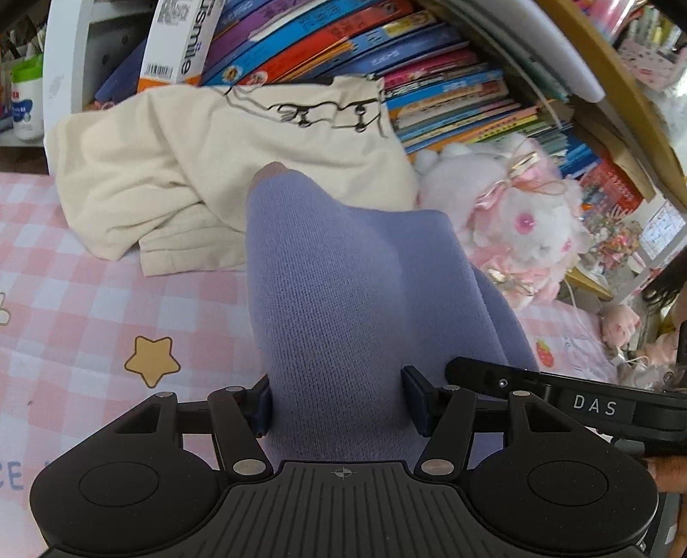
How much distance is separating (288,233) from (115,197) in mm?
156

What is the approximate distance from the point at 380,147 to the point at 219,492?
28.4 cm

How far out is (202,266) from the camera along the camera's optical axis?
218 mm

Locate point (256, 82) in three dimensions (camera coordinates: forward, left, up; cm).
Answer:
(25.6, 8.7, 21.0)

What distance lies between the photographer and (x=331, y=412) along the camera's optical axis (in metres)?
0.119

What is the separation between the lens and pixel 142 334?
172 millimetres

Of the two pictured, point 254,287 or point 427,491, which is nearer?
point 427,491

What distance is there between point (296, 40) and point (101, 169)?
0.209 m

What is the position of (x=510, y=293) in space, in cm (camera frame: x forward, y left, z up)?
(30.6, -17.5, 0.2)

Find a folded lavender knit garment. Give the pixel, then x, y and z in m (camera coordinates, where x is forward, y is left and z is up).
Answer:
(344, 301), at (0.144, 0.000, -0.002)

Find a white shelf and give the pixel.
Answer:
(67, 71)

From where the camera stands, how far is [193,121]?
19.9cm

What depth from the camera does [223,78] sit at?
247mm

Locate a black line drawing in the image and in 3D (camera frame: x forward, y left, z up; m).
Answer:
(303, 115), at (0.247, 0.036, 0.157)

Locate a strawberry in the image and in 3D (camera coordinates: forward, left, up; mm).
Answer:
(545, 353), at (339, -250, -72)

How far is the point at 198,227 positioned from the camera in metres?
0.219

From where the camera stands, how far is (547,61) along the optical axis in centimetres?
19.1

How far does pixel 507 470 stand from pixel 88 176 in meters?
0.298

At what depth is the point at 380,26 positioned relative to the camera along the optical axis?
229 mm

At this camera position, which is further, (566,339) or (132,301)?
(566,339)

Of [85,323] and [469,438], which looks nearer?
[469,438]
